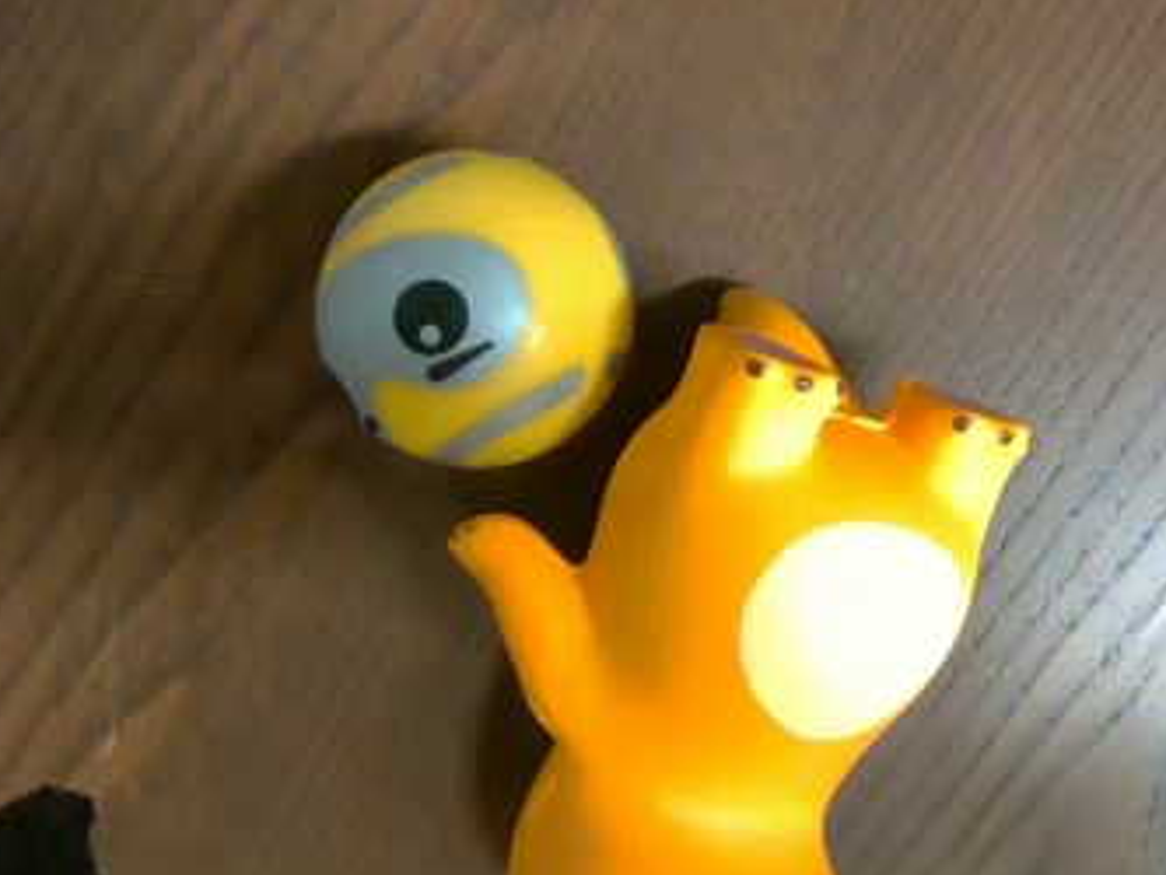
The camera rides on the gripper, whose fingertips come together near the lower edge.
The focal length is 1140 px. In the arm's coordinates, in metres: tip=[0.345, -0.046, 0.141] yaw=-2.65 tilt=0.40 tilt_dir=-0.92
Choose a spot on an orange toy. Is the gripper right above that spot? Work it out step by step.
Orange toy: pixel (744, 631)
Going straight down, the gripper lands at: (657, 630)
Offset right in the image ≈ 0.013 m
Offset up in the image ≈ 0.001 m
Image right, in the arm's axes = (cos(yaw), sin(yaw)) = (cos(-2.65), sin(-2.65)) = (-0.882, -0.472)
Image up, in the arm's axes = (-sin(yaw), cos(yaw)) = (0.472, -0.882)
Move = offset right × image right + offset up × image up = 0.013 × (-0.882, -0.472) + 0.001 × (0.472, -0.882) = (-0.011, -0.007) m
New position = tip + move = (0.345, -0.046) + (-0.011, -0.007) = (0.334, -0.053) m
Distance to move = √((-0.011)² + (-0.007)²) = 0.013 m
Lined up (within 0.02 m)? 0.013 < 0.02, so yes
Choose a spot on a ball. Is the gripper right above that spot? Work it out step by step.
Ball: pixel (470, 306)
Going straight down, the gripper lands at: (657, 630)
Offset right in the image ≈ -0.032 m
Offset up in the image ≈ 0.052 m
Image right, in the arm's axes = (cos(yaw), sin(yaw)) = (cos(-2.65), sin(-2.65)) = (-0.882, -0.472)
Image up, in the arm's axes = (-sin(yaw), cos(yaw)) = (0.472, -0.882)
Move = offset right × image right + offset up × image up = -0.032 × (-0.882, -0.472) + 0.052 × (0.472, -0.882) = (0.053, -0.031) m
New position = tip + move = (0.345, -0.046) + (0.053, -0.031) = (0.398, -0.077) m
Distance to move = √(0.053² + (-0.031)²) = 0.061 m
Lined up (within 0.02 m)? 0.061 ≥ 0.02, so no
